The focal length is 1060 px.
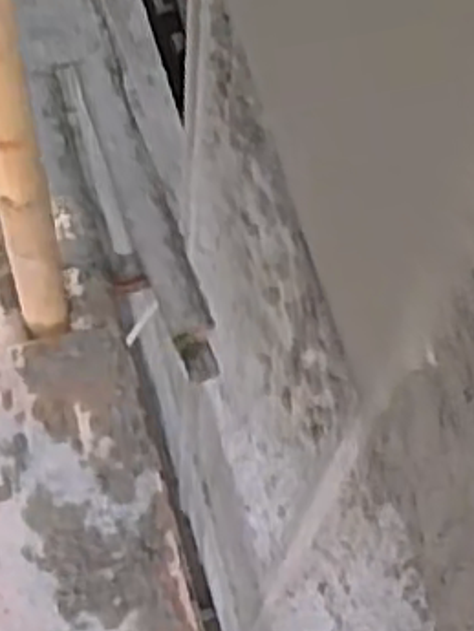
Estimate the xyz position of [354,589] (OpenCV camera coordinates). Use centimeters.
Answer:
(21.3, 50.1, 193.6)

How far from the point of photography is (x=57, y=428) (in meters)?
1.430

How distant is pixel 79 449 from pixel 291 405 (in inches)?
28.55

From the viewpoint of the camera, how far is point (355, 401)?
1622mm

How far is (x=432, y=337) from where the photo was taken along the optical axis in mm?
1226

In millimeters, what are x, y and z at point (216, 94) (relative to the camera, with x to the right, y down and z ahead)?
(-39, -421, 2028)

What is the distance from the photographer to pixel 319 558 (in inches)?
83.16

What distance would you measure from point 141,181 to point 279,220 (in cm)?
34.4

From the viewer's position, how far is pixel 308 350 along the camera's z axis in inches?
72.71

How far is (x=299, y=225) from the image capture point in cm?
166.3

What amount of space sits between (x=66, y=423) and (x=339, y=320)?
17.28 inches

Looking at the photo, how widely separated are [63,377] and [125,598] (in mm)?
312

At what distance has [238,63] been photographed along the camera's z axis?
1834 mm

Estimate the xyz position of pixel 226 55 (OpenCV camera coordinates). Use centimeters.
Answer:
(-2.0, -46.2, 189.8)

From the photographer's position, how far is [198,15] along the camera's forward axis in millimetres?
2023

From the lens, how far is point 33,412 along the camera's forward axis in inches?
56.45

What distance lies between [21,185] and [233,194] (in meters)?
0.905
